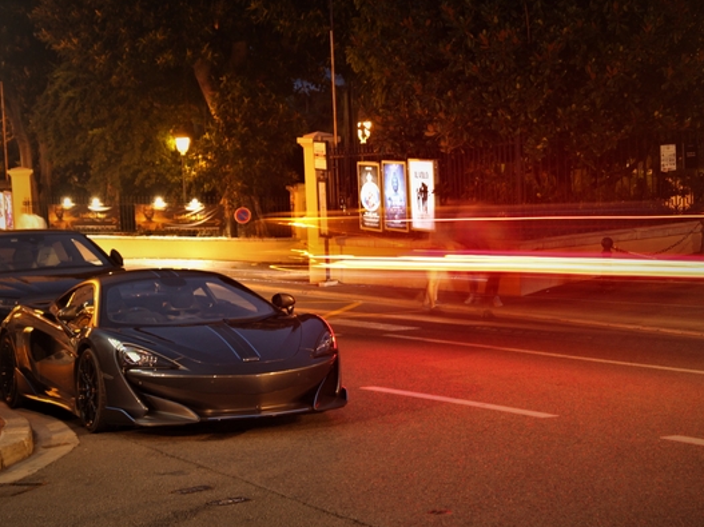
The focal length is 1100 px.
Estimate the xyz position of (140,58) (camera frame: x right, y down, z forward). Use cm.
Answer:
(-697, -680, 3632)

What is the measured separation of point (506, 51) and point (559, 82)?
1474 mm

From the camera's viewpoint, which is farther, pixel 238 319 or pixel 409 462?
pixel 238 319

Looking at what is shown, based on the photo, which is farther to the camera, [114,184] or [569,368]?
[114,184]

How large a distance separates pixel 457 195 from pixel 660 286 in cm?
568

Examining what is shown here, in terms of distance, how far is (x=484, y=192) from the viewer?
25.1m

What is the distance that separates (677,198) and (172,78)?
19.7m

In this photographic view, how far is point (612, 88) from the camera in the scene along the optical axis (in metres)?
24.1

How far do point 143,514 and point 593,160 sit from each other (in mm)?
20736

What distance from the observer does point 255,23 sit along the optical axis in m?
36.3

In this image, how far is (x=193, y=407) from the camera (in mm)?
8511

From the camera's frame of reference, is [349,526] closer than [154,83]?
Yes

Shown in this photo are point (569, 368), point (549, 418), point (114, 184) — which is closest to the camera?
point (549, 418)

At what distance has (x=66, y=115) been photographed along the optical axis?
142ft

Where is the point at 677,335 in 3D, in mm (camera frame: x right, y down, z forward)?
(4488, 993, 15233)

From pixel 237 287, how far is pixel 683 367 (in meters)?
4.93

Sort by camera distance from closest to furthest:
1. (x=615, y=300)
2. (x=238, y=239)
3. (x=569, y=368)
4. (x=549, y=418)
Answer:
(x=549, y=418), (x=569, y=368), (x=615, y=300), (x=238, y=239)

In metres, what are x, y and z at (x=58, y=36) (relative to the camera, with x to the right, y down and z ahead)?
(-10.62, -8.21, 39.72)

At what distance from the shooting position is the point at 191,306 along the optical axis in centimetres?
991

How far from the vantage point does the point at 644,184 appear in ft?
85.3

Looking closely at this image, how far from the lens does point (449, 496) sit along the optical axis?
21.9 feet

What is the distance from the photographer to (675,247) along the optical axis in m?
26.7

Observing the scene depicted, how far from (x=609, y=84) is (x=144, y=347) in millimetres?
17537
